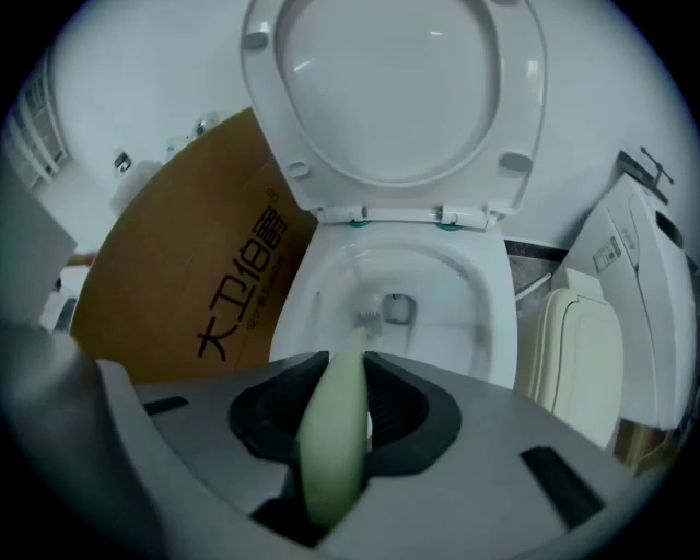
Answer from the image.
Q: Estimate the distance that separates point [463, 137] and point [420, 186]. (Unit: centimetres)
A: 8.3 cm
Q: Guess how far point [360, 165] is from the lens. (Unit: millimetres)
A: 206 mm
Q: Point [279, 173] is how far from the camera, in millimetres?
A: 327 mm
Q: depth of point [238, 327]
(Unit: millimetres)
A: 282 mm
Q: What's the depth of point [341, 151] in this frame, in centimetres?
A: 19.3 cm
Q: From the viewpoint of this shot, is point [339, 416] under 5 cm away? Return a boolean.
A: False
